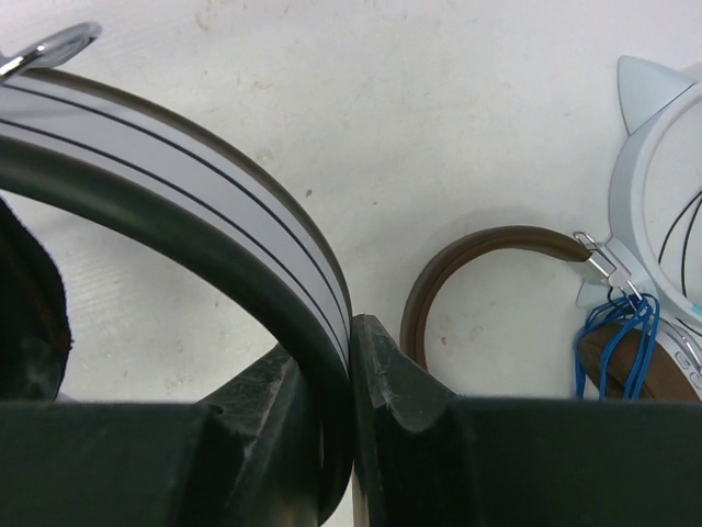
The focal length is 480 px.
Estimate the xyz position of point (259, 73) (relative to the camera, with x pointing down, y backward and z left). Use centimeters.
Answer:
(-12.0, -29.7, 5.8)

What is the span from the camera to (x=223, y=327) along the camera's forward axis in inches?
11.87

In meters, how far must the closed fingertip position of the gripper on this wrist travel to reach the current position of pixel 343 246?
0.161

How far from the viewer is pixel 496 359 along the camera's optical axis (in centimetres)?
32.2

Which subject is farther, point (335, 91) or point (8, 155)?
point (335, 91)

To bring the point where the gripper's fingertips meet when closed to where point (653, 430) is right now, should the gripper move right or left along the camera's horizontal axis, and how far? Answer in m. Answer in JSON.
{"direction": "right", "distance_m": 0.025}

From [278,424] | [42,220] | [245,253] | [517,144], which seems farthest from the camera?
[517,144]

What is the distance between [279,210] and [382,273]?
211 millimetres

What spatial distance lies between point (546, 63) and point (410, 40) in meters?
0.094

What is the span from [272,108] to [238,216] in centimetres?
22.8

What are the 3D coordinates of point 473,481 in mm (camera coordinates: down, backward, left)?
(14, -30, -8)

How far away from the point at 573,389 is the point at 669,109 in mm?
192

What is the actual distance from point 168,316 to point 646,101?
34.2 cm

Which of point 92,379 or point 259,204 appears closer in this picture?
point 259,204

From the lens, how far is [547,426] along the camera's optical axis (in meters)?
0.033

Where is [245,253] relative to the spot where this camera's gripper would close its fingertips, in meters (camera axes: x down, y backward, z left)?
(-0.020, 0.065, 0.014)

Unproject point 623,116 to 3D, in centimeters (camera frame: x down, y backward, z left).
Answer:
(-10.0, -32.4, -18.6)

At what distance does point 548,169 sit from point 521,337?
11.5cm

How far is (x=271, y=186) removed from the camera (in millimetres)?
108

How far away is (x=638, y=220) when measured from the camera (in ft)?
0.980

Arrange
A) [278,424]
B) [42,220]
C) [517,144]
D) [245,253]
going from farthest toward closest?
1. [517,144]
2. [42,220]
3. [245,253]
4. [278,424]

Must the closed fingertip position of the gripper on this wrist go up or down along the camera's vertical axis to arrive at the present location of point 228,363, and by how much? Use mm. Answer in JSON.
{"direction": "down", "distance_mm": 46}

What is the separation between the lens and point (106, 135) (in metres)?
0.083

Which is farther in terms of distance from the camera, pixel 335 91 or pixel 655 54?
pixel 655 54

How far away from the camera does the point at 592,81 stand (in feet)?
1.055

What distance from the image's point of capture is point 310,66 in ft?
0.987

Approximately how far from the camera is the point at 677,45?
0.327 m
